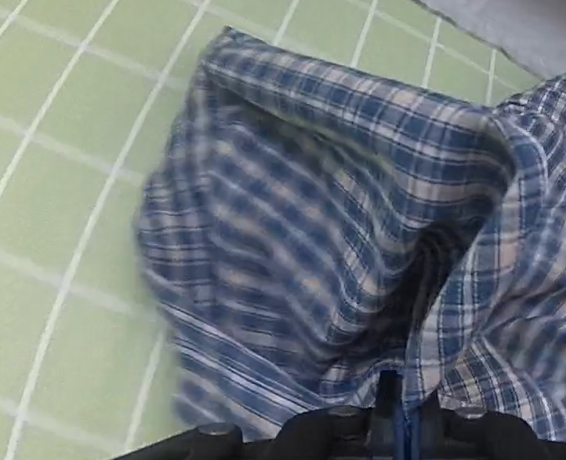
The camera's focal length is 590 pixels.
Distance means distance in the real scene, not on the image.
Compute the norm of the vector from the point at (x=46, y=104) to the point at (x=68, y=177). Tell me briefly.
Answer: About 34 millimetres, straight-line.
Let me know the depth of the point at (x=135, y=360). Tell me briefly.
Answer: The point at (x=135, y=360) sits about 201 millimetres away.
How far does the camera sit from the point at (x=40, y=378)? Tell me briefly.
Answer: Approximately 189 millimetres.
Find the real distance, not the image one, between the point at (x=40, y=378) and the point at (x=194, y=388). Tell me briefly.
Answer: roughly 55 millimetres
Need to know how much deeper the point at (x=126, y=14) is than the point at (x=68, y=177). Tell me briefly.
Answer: It's 33 millimetres deeper.
